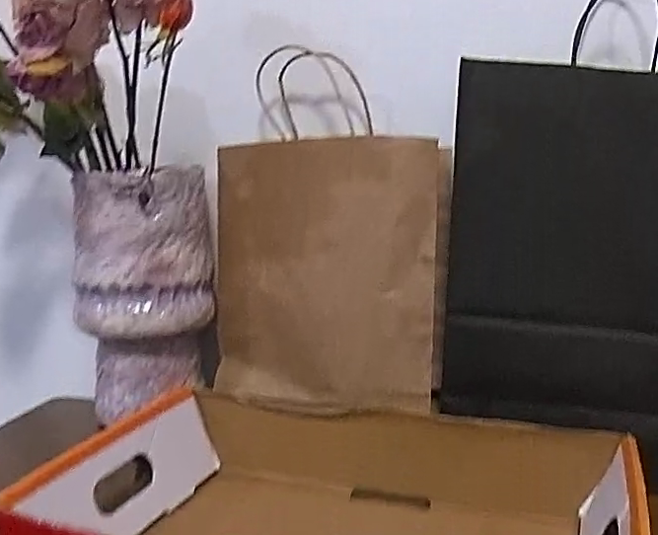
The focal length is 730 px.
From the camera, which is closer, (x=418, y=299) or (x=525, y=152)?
(x=525, y=152)

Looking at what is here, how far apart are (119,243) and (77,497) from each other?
264mm

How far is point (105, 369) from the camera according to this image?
2.170 ft

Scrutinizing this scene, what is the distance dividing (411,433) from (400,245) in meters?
0.177

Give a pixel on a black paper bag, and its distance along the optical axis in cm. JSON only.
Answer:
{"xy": [611, 271], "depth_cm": 52.1}

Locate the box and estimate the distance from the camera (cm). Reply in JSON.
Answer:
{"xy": [329, 508], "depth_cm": 49.7}

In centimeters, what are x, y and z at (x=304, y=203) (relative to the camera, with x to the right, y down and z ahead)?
(-2.2, -5.6, 64.2)

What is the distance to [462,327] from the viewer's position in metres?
0.558

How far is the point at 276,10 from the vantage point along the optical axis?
2.250ft

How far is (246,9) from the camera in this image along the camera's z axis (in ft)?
2.277

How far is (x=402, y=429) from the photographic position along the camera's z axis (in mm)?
504

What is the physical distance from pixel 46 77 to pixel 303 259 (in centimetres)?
26.8

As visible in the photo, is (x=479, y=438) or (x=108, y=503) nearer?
(x=108, y=503)

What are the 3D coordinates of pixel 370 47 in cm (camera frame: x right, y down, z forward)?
(3.6, -20.7, 66.6)

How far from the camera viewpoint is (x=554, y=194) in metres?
0.531

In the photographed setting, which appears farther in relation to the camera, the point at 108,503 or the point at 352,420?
the point at 352,420

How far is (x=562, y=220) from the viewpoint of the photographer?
0.530 metres

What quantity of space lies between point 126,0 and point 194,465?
0.359 metres

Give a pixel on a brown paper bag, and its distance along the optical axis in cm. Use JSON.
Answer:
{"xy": [329, 271], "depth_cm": 63.0}

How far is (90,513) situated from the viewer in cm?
41.6
